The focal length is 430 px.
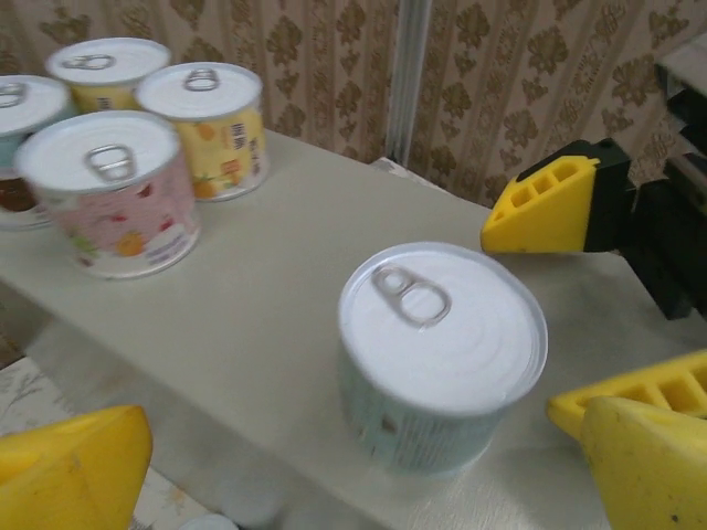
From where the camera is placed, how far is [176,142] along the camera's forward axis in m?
0.228

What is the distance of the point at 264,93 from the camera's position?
2.196ft

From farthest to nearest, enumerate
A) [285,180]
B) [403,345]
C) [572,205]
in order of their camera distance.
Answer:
1. [285,180]
2. [572,205]
3. [403,345]

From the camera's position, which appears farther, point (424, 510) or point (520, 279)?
point (520, 279)

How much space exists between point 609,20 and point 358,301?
0.664 m

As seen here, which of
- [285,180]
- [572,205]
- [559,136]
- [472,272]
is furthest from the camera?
[559,136]

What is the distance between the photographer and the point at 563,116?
70.6 cm

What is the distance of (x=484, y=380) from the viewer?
0.466 ft

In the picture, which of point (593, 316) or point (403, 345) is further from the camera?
point (593, 316)

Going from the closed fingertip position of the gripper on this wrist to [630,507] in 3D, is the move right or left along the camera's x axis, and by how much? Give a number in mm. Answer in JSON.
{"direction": "right", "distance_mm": 48}

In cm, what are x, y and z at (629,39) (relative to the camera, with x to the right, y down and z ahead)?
(37.7, -31.4, 59.0)

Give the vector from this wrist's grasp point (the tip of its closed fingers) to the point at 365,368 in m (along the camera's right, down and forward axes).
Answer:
(0.001, 0.000, 0.049)

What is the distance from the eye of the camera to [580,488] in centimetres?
17.4

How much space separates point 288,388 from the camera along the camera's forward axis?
200mm

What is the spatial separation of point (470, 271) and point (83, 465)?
5.56 inches

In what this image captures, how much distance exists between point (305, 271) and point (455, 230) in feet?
0.338

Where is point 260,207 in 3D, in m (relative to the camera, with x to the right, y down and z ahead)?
(-0.065, -0.039, 0.289)

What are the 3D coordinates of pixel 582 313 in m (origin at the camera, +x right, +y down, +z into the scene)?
(0.125, 0.026, 0.237)

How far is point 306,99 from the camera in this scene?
0.739 meters

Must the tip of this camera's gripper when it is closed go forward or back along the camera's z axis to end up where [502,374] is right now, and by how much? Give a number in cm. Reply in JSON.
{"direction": "forward", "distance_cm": 5.0}

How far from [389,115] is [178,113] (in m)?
0.741

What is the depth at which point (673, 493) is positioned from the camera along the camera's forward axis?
0.067 m

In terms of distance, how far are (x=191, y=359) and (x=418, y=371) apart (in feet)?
0.391

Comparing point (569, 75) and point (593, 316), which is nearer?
point (593, 316)

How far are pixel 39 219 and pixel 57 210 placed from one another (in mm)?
72

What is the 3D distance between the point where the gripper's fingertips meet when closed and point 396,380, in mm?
48

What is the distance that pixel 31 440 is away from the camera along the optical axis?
0.076m
